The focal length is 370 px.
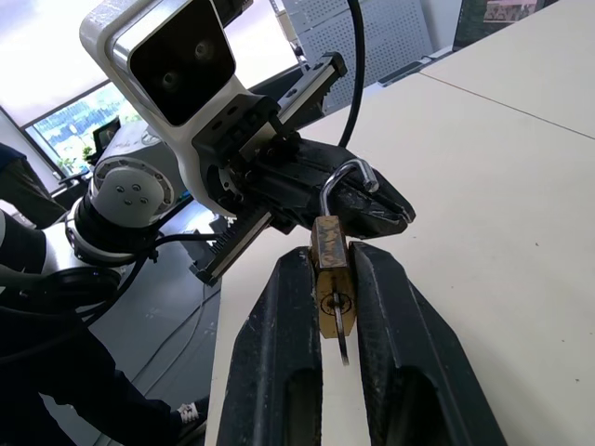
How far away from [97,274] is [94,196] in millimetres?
71

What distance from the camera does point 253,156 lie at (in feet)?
0.553

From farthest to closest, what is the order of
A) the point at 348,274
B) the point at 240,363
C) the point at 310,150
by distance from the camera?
the point at 310,150 > the point at 348,274 > the point at 240,363

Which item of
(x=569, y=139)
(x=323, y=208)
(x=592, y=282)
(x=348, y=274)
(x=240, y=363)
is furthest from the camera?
(x=569, y=139)

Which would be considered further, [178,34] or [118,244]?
[118,244]

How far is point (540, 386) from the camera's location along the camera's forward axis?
0.633 feet

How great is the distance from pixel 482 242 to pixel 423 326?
0.256 meters

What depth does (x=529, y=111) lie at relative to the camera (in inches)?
16.16

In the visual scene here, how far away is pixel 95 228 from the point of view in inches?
10.62

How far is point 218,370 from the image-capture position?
0.281m

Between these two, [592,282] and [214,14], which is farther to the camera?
[592,282]

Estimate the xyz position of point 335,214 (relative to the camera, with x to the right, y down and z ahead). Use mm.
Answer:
(15, -3, 129)

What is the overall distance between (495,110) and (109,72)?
0.455 meters

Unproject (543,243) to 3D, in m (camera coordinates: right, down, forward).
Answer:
(0.182, 0.014, 0.263)

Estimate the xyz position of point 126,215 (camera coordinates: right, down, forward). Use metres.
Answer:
(-0.119, -0.006, 0.261)

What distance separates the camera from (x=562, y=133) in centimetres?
35.5

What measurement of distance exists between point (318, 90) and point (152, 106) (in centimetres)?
8.4

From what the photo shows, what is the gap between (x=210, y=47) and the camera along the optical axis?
5.66 inches

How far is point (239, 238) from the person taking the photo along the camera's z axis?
0.562ft

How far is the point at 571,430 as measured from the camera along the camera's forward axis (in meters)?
0.173

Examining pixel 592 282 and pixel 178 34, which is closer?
pixel 178 34

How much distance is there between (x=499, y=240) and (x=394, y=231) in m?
0.207

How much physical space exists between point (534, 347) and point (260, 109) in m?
0.203
